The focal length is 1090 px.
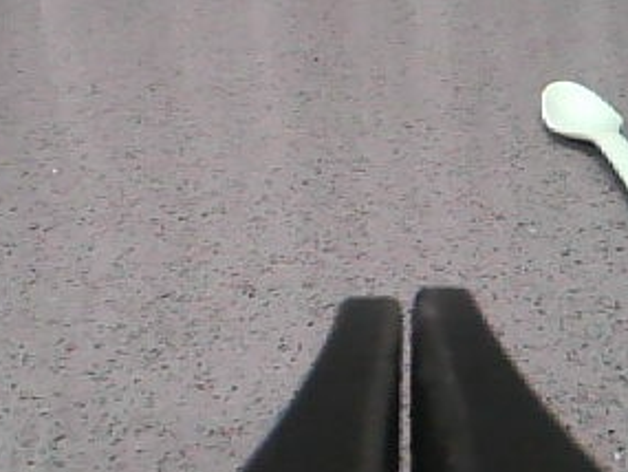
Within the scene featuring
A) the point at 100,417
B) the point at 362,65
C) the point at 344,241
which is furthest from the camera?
the point at 362,65

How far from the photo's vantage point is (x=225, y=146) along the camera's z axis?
49.7cm

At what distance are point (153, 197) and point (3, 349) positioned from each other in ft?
0.35

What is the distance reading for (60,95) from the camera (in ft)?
1.87

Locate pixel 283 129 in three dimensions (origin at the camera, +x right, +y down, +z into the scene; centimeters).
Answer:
(-1.5, -5.0, 51.1)

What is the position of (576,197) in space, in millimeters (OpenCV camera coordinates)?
(103, -15, 425)

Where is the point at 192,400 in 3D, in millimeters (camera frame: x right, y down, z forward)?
(-35, 47, 333)

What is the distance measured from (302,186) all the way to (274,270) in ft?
0.23

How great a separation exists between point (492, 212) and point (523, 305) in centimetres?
6.6

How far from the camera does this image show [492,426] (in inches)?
3.57

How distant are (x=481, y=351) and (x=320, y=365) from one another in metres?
0.01

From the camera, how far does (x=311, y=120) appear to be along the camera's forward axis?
1.696 feet

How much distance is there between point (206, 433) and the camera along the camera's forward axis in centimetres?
31.8

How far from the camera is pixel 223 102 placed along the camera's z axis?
547 millimetres

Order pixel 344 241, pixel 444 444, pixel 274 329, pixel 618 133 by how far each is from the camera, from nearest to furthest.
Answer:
1. pixel 444 444
2. pixel 274 329
3. pixel 344 241
4. pixel 618 133

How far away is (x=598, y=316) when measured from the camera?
35.2 cm

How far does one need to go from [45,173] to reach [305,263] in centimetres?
14.9

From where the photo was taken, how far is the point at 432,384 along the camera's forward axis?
100mm

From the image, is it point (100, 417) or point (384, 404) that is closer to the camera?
point (384, 404)

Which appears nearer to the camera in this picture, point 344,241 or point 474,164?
point 344,241

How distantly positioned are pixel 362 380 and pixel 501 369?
0.01 metres

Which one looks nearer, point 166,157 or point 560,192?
point 560,192

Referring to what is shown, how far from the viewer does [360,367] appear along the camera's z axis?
0.330 ft
